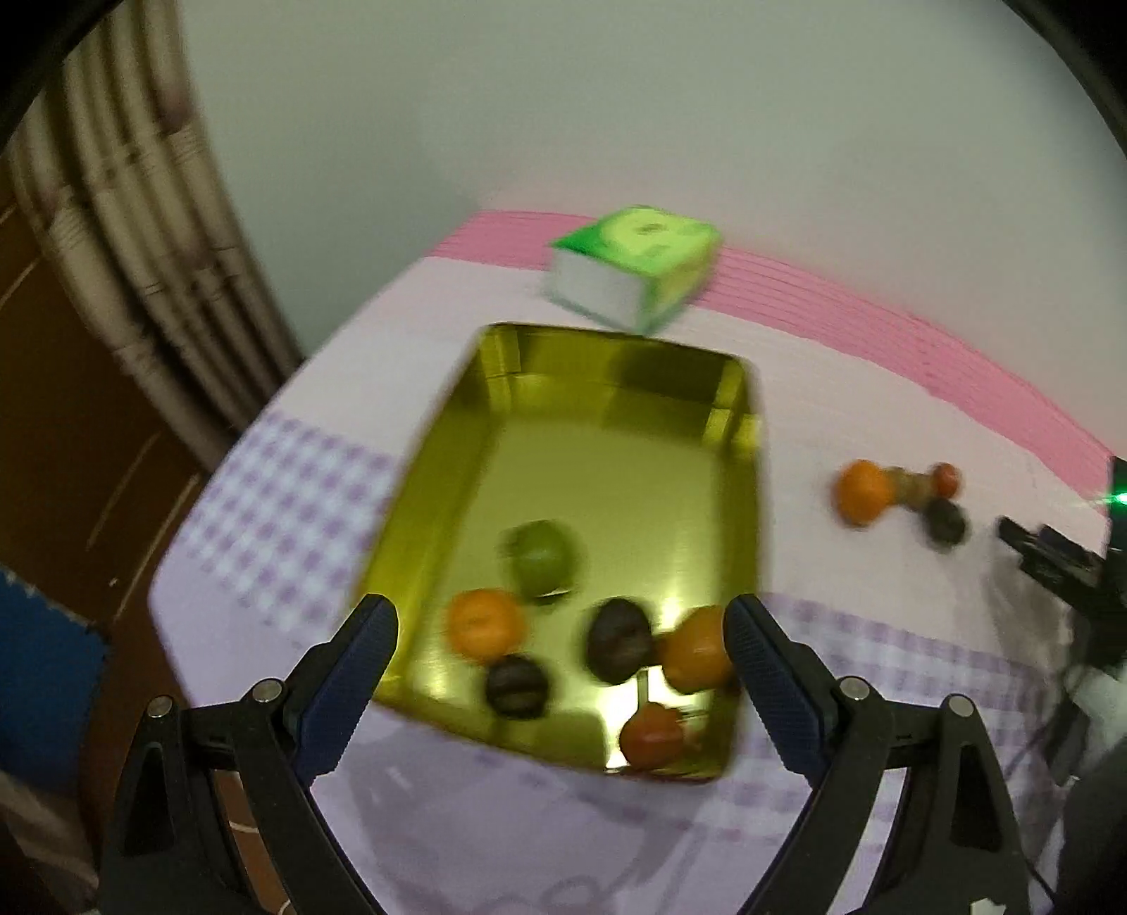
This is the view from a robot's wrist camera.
Query: How much jaw opening does the green fruit at (542, 559) require? In mm, please.
Result: 35 millimeters
Query: Compare the depth of the small red fruit at (651, 735) and the gold tin; which is closer to the camera?
Result: The small red fruit
Query: What's the range from the camera to the green fruit at (542, 559)? In mm, please.
Result: 202 millimeters
